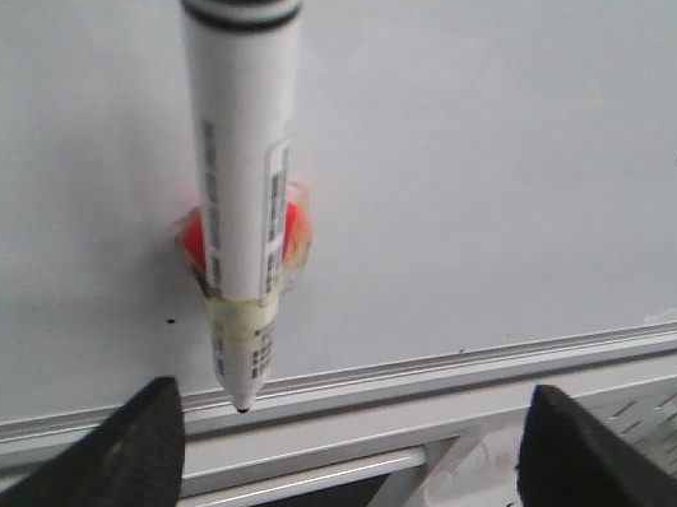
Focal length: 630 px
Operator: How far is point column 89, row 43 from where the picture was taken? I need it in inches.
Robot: ~4.2 inches.
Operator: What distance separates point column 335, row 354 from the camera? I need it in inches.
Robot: ~8.5 inches.
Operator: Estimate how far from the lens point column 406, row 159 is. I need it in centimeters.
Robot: ~15.0 centimeters.
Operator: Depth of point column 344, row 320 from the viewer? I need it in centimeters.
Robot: ~20.0 centimeters.
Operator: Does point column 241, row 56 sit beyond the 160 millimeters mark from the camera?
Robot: Nope.
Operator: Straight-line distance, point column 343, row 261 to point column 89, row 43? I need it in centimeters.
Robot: ~8.9 centimeters.
